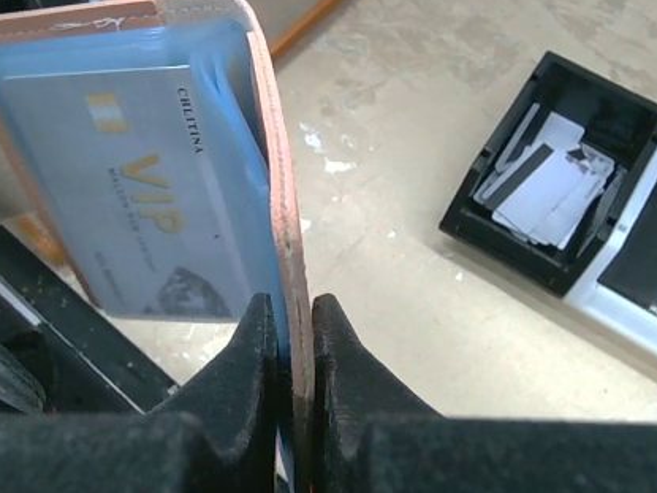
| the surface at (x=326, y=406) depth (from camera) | 8.5 cm. |
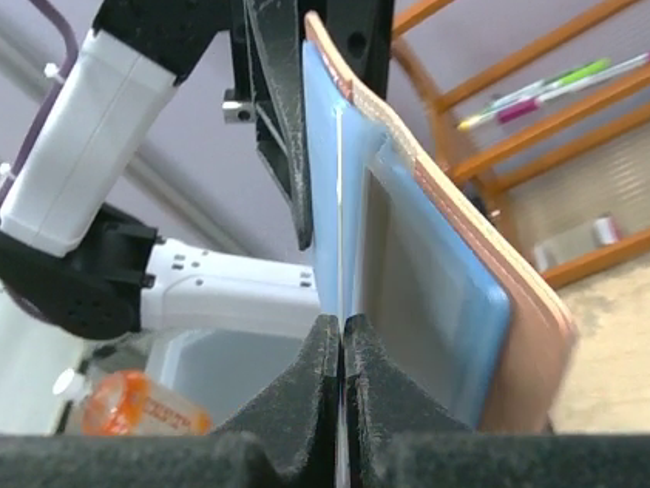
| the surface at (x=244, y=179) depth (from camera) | 79.9 cm. |
